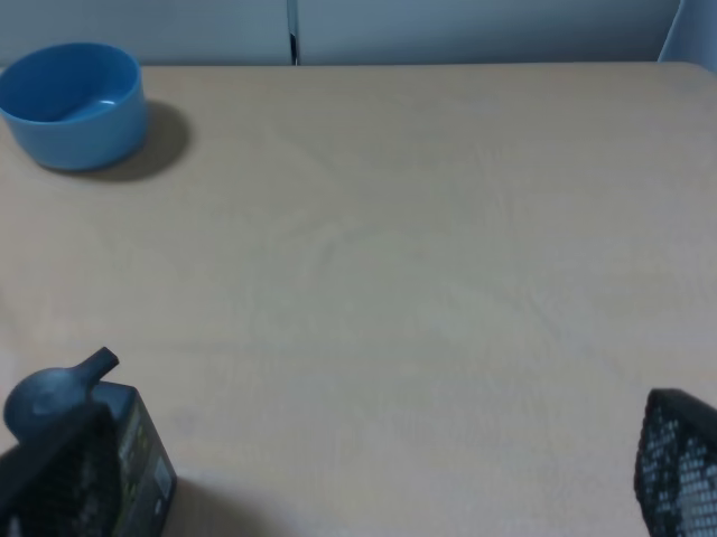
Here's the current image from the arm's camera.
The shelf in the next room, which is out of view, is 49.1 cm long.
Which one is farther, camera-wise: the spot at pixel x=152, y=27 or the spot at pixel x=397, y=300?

The spot at pixel x=152, y=27.

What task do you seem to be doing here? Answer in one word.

Manipulation

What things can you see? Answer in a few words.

Blue round container, dark boxy object, tan tabletop, gripper parts

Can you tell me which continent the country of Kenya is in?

Kenya is in Africa.

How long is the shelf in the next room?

The shelf in the next room is 49.1 cm long.

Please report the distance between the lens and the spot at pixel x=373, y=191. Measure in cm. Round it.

Roughly 54 cm.

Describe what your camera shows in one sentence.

A round blue container sits at the far left of a light tan tabletop, with a dark boxy object with a rounded top at the lower left and a dark textured gripper finger at the lower right.

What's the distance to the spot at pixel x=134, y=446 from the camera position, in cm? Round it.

Roughly 31 cm.

